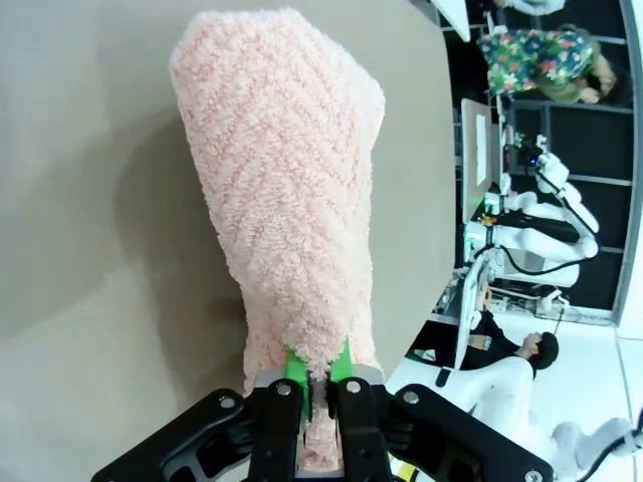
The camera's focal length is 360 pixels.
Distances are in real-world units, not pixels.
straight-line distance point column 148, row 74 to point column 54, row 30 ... 0.061m.
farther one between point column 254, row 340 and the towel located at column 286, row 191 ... Point column 254, row 340.
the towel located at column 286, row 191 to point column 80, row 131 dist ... 0.111m.
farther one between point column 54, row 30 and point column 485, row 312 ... Point column 485, row 312.
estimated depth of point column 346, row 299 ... 0.128m.
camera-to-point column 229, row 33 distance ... 0.108m.
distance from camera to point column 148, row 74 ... 0.165m.
